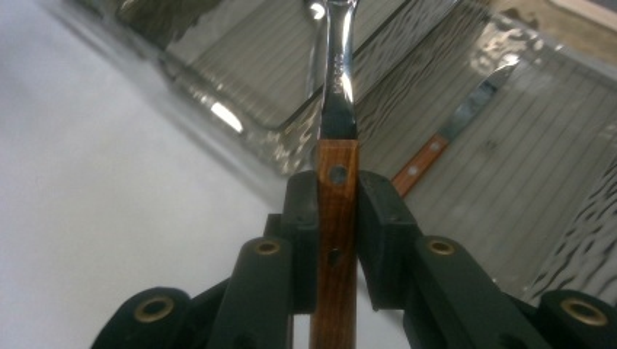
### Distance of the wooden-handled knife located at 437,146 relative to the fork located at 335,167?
18.9 cm

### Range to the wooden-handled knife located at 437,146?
24.6 cm

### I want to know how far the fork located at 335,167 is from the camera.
8.3 cm

